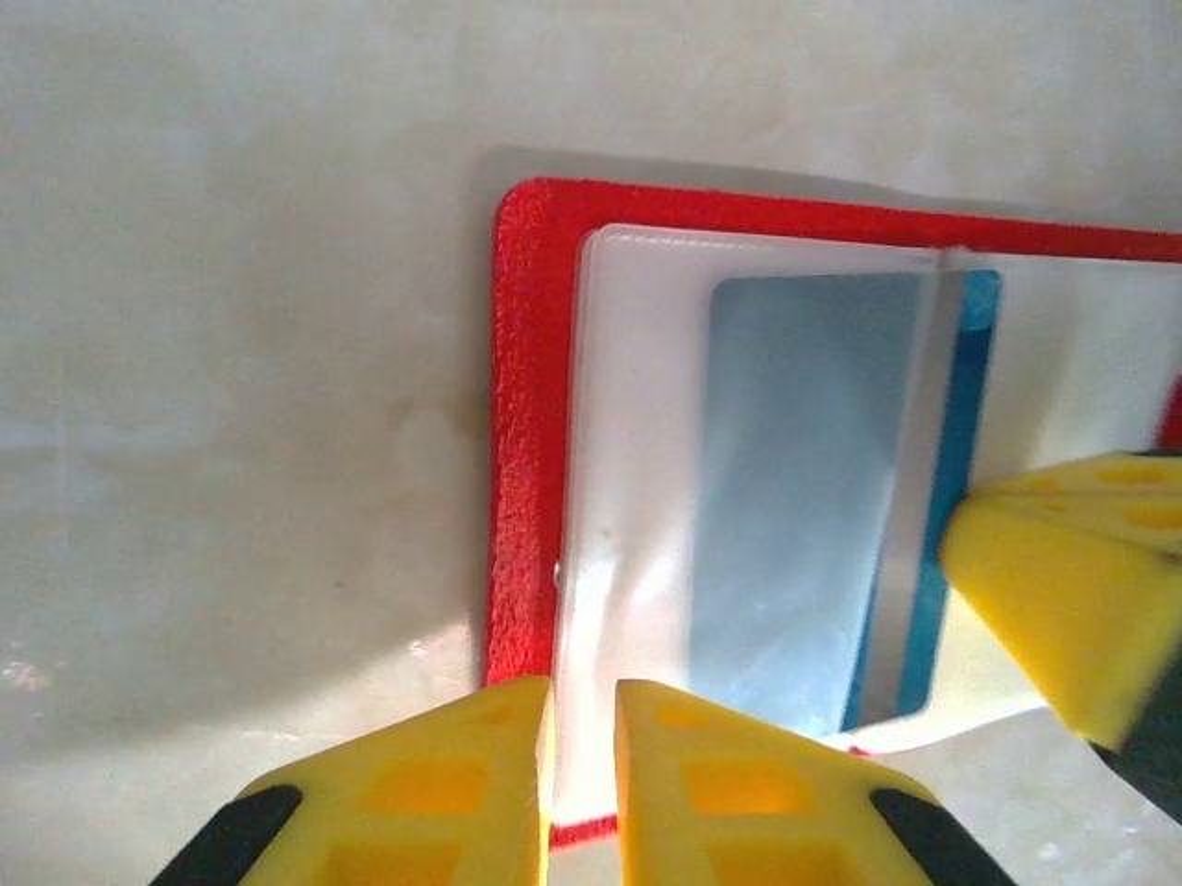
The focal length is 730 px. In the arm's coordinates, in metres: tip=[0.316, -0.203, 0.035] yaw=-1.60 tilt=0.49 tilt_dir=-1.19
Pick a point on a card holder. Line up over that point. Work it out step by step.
Card holder: pixel (527, 370)
Where the gripper would land: (534, 651)
Gap right in the picture ≈ 0.000 m
Gap up in the picture ≈ 0.042 m
Picture right, in the arm's axes = (cos(yaw), sin(yaw)) = (cos(-1.60), sin(-1.60)) = (-0.029, -1.000)
Picture up, in the arm's axes = (-sin(yaw), cos(yaw)) = (1.000, -0.029)
Move = gap right × picture right + gap up × picture up = 0.000 × (-0.029, -1.000) + 0.042 × (1.000, -0.029) = (0.042, -0.001) m
Goal = tip + move = (0.316, -0.203) + (0.042, -0.001) = (0.358, -0.204) m
Distance to move = √(0.042² + (-0.001)²) = 0.042 m
Already lined up (within 0.02 m)? 0.042 ≥ 0.02, so no
